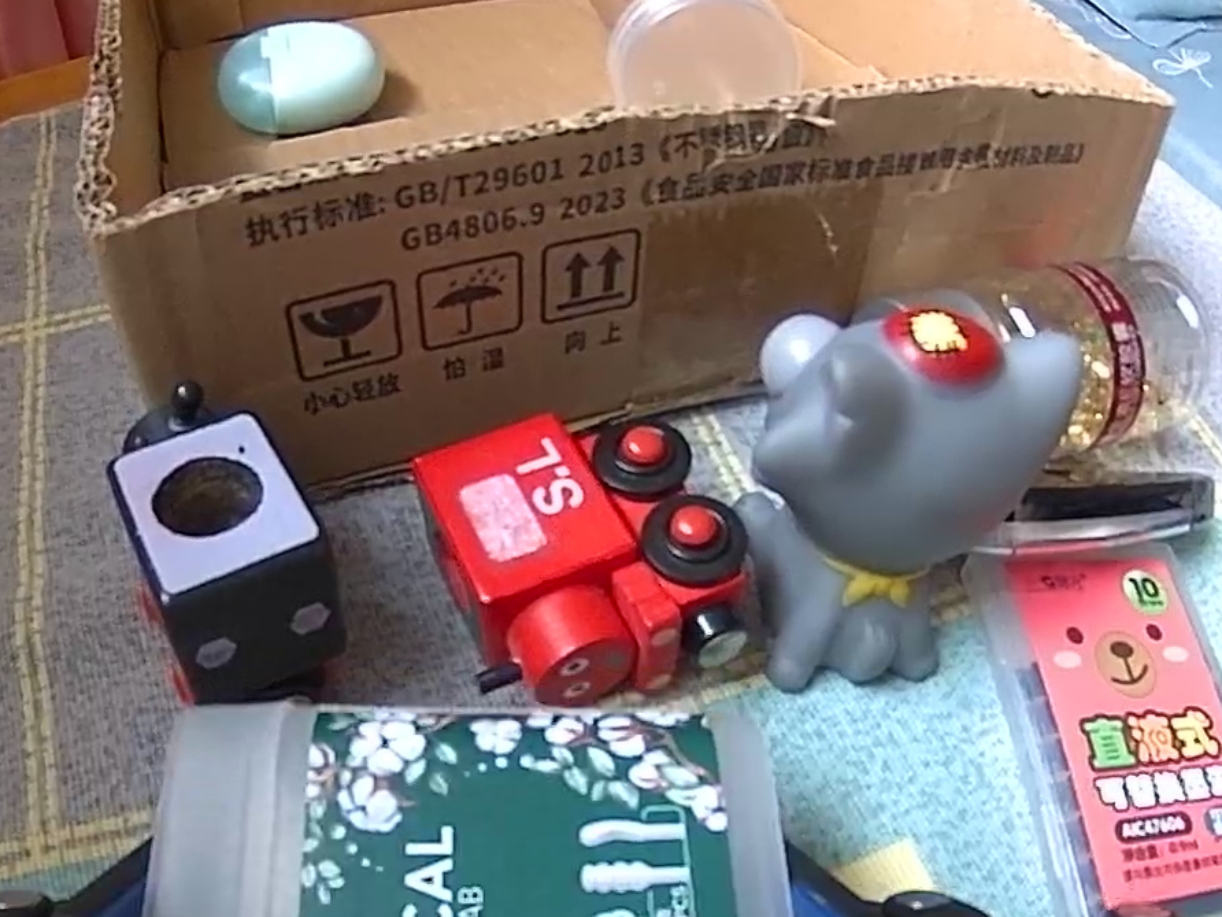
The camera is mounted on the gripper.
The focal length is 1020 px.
As a diptych made by cutting this image in two, which panel shows the white bottle seen at (403, 916), left or right?
A: right B: left

B

Sorting items by how far they are from the camera, farthest first, does the white bottle seen at (403, 916) come after the red toy truck seen at (578, 564)?
A: yes B: no

A

Was the camera aimed too far right to have the white bottle seen at (403, 916) centred?
A: no B: yes

B

